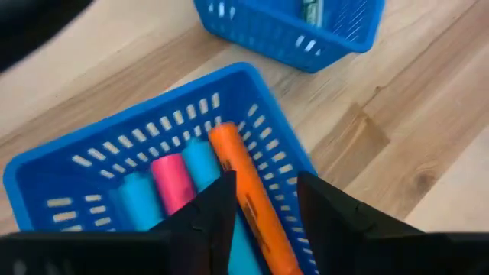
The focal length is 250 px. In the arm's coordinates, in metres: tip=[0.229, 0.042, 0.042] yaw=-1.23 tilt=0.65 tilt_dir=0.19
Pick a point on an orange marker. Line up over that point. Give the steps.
Orange marker: at (248, 194)
Going straight down, the gripper lands at: (260, 188)
Gap right in the image ≈ -0.006 m
Gap up in the image ≈ -0.003 m
Image right, in the arm's axes = (cos(yaw), sin(yaw)) = (cos(-1.23), sin(-1.23)) = (0.334, -0.942)
Image up, in the arm's axes = (-sin(yaw), cos(yaw)) = (0.942, 0.334)
Move = gap right · image right + gap up · image up = -0.006 · (0.334, -0.942) + (-0.003) · (0.942, 0.334) = (-0.005, 0.005) m
Goal = tip + move = (0.229, 0.042) + (-0.005, 0.005) = (0.224, 0.047) m
Distance to move = √((-0.005)² + 0.005²) = 0.007 m
Lined up to begin with (within 0.02 m)? 0.007 < 0.02, so yes
